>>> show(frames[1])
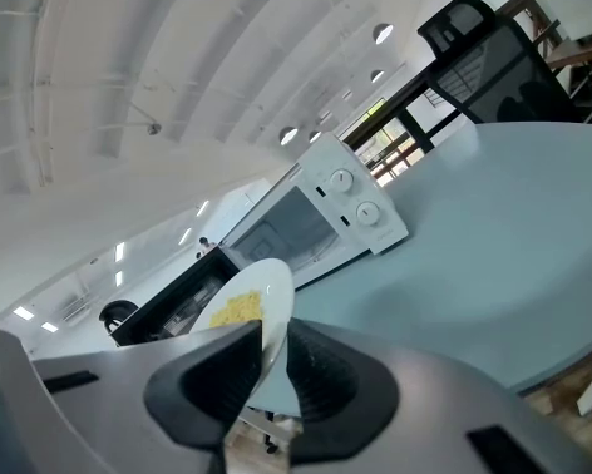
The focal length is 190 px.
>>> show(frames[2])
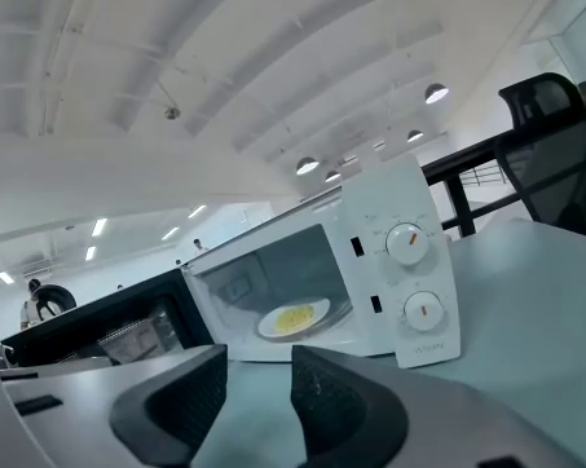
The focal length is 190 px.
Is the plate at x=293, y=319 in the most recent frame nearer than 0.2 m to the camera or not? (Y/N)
N.
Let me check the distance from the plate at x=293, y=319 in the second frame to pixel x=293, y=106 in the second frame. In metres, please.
4.4 m.
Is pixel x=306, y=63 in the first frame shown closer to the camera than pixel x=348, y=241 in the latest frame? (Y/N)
N.
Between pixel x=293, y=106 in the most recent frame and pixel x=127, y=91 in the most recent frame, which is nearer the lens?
Pixel x=127, y=91 in the most recent frame.
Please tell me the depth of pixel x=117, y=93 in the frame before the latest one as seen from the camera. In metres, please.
1.5 m.
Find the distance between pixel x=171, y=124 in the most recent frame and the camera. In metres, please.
2.8 m.
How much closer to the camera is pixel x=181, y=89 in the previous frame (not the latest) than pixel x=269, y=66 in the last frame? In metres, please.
0.4 m.
